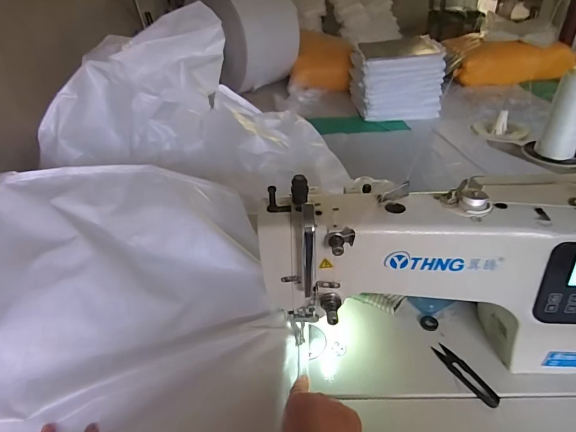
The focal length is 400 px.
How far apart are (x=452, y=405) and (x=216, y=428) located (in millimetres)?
289

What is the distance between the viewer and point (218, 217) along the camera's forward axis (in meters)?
0.69

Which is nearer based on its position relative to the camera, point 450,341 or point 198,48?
point 450,341

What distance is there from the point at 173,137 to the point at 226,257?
2.106 feet

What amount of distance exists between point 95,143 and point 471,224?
1.04m

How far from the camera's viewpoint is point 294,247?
0.42 metres

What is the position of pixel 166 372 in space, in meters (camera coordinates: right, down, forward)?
(-0.152, 0.196, 0.494)

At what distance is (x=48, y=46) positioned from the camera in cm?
204.6

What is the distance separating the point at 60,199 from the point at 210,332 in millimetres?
309

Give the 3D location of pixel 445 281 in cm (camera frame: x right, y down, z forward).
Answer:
(17.4, 7.3, 44.0)

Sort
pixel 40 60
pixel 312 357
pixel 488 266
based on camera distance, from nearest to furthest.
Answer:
pixel 488 266 → pixel 312 357 → pixel 40 60

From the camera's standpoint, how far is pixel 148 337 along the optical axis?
524mm

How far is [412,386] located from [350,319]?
125 millimetres

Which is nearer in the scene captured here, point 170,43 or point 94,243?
point 94,243

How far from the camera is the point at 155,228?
644mm

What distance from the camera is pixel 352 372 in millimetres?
537

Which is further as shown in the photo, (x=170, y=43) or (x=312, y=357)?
(x=170, y=43)

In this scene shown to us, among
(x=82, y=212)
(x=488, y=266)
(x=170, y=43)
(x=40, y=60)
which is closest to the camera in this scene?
(x=488, y=266)

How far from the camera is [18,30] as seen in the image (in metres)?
1.84

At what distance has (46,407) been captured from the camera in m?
0.46

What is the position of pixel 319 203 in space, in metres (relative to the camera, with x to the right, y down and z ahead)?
(0.035, -0.014, 0.452)

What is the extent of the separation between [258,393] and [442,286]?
10.10 inches

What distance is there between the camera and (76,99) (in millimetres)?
1085
